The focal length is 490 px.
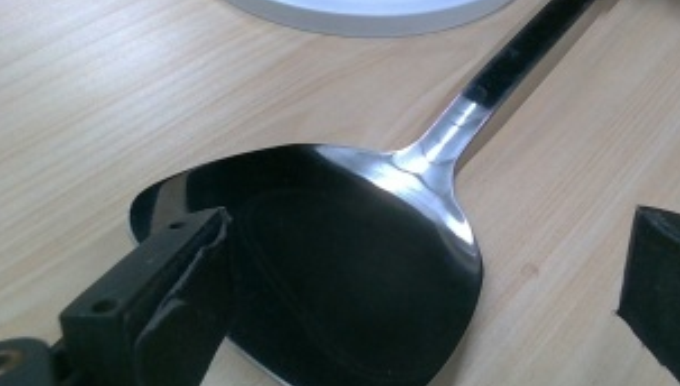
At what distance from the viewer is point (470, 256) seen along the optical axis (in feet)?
0.529

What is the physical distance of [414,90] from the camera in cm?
21.5

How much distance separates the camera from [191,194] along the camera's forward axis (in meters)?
0.170

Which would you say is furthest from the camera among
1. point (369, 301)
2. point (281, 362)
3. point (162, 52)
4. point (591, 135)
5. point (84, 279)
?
point (162, 52)

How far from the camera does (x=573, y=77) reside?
219mm

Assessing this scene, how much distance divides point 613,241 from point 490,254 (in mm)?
48

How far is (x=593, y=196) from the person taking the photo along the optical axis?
18.3cm

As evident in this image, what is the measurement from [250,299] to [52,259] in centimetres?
8.1

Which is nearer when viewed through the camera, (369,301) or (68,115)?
(369,301)

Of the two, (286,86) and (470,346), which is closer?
(470,346)

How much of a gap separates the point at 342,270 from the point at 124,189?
9.2cm

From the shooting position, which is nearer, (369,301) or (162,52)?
(369,301)

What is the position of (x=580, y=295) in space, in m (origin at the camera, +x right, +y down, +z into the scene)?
(0.083, 0.035, 0.161)

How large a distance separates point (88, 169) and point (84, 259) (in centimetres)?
3.9

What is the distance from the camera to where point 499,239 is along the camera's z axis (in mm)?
174

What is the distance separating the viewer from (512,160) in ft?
0.634

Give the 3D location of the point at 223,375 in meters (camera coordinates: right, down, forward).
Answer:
(-0.035, 0.056, 0.150)

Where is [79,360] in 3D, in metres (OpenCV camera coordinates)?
(-0.034, 0.022, 0.066)

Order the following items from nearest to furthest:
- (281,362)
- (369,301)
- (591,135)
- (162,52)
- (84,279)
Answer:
(281,362), (369,301), (84,279), (591,135), (162,52)

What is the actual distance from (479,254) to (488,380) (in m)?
0.041

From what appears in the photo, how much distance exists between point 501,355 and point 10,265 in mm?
167

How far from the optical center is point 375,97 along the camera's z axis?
0.700 feet

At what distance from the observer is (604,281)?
163mm
